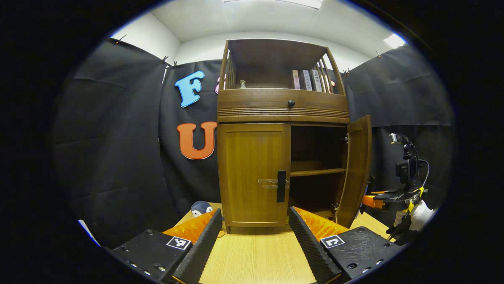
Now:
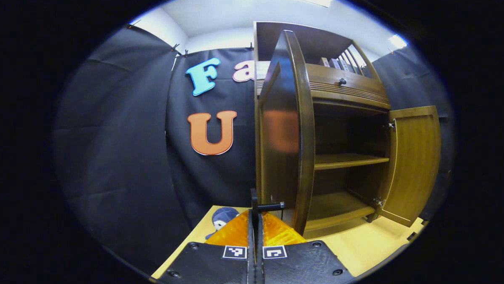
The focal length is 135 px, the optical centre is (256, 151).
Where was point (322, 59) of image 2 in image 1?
[293, 72]
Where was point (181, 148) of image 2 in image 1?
[172, 153]
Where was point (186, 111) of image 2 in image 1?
[176, 121]
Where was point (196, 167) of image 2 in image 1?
[185, 169]
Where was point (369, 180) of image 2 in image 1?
[330, 185]
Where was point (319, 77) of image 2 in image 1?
[267, 101]
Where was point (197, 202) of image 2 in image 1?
[186, 198]
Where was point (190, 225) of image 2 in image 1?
[180, 217]
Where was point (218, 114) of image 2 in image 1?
[202, 125]
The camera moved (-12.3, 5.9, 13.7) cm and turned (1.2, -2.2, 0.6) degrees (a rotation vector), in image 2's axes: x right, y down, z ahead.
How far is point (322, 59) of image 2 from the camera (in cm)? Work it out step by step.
In image 1: (293, 72)
Lens distortion: too large to triangulate
Estimated depth: about 49.6 cm
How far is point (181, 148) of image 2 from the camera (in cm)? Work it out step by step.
In image 1: (172, 153)
Lens distortion: too large to triangulate
Estimated depth: about 72.3 cm
